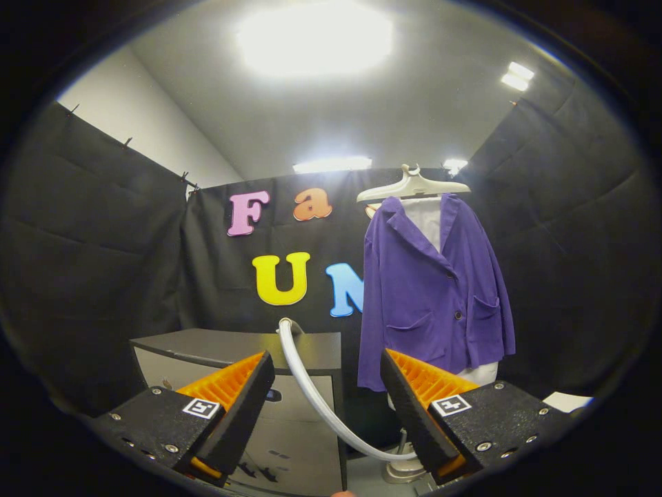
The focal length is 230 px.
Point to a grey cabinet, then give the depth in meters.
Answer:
[302, 424], 0.290 meters

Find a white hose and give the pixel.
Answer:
(318, 400)

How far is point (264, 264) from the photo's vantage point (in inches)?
46.11

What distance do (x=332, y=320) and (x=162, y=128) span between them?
6.672ft

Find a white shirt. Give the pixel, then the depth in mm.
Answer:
(427, 219), 609 mm

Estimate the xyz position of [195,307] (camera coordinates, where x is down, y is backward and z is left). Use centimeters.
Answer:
(35.6, -101.8, 72.6)

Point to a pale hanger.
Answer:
[413,187]

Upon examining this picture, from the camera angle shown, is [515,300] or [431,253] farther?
[515,300]

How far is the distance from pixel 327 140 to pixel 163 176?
205.2cm

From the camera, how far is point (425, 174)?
139.2 cm

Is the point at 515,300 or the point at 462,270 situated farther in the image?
the point at 515,300

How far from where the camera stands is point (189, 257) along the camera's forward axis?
3.624ft

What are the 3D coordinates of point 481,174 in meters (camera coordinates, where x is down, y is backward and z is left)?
(-0.512, -1.062, -0.898)

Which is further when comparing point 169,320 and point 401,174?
point 401,174

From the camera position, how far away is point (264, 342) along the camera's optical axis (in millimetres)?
513

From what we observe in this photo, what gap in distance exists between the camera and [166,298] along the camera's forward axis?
3.051ft

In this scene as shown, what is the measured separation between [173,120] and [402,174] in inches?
77.70

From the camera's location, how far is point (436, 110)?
182.8 cm

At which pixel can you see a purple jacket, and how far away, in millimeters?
[432,293], 521 millimeters

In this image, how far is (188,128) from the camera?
61.40 inches

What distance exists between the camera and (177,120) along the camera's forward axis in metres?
1.344

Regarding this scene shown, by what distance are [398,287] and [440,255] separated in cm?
14.8
